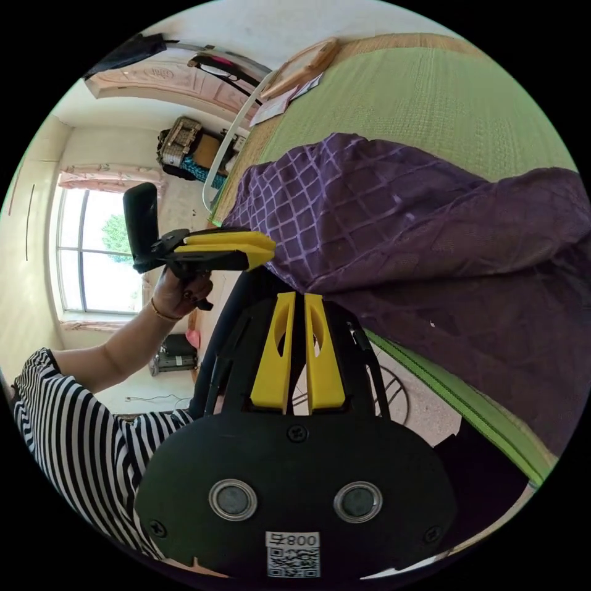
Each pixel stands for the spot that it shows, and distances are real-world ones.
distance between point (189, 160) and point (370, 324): 304.0 cm
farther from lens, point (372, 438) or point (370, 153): Point (370, 153)
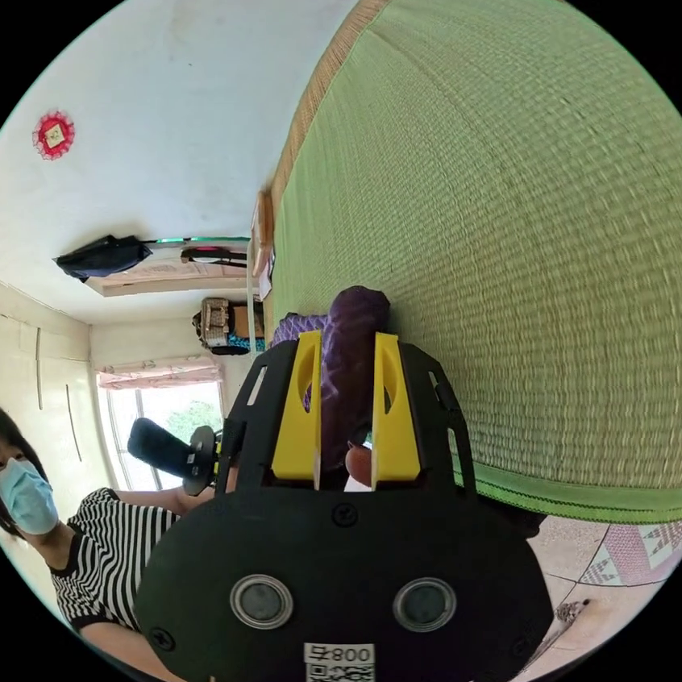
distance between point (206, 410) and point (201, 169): 385.2 cm
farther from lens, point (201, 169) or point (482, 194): Point (201, 169)
